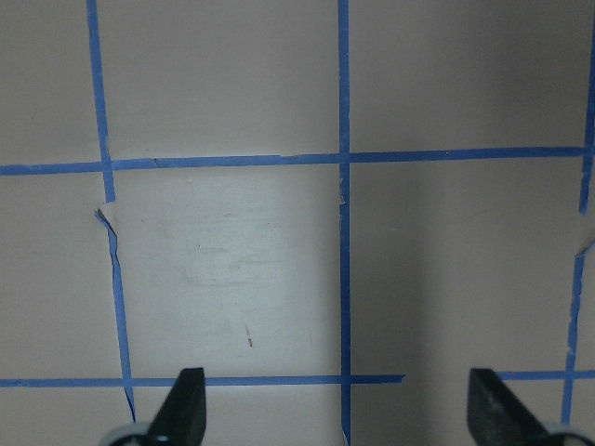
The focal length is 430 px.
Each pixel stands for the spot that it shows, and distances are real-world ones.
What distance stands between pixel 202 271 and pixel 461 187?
0.282 metres

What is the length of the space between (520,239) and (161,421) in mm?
424

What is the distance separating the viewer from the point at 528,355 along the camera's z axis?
18.28 inches

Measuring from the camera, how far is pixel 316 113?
1.399 ft

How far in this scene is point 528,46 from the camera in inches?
16.22

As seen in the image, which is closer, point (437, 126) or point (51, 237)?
point (437, 126)

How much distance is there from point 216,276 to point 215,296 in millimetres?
23

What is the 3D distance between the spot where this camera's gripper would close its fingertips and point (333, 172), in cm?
29.8

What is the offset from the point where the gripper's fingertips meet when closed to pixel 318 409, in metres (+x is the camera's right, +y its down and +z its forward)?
(0.008, 0.149, 0.321)

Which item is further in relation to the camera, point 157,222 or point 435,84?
point 157,222

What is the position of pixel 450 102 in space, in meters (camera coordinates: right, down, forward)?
(0.147, -0.120, 0.423)

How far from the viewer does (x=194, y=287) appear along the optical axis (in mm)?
460

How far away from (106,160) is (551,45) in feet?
1.482

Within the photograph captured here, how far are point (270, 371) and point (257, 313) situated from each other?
0.223 ft

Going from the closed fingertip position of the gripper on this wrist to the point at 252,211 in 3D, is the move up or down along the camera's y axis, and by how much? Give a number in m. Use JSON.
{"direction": "up", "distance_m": 0.071}

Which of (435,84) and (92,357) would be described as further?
(92,357)

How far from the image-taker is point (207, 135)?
43.3cm

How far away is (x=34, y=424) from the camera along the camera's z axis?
19.35 inches

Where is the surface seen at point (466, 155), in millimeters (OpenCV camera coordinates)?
(166, -69, 431)

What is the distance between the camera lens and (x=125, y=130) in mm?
434

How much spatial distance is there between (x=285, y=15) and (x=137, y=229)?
261 mm

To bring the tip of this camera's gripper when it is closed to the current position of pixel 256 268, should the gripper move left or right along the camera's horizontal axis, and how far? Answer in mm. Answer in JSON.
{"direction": "left", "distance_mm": 59}

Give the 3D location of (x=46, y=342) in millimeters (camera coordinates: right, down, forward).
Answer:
(-280, 130, 474)

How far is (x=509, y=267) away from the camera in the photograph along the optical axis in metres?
0.449

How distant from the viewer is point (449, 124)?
42.6 cm
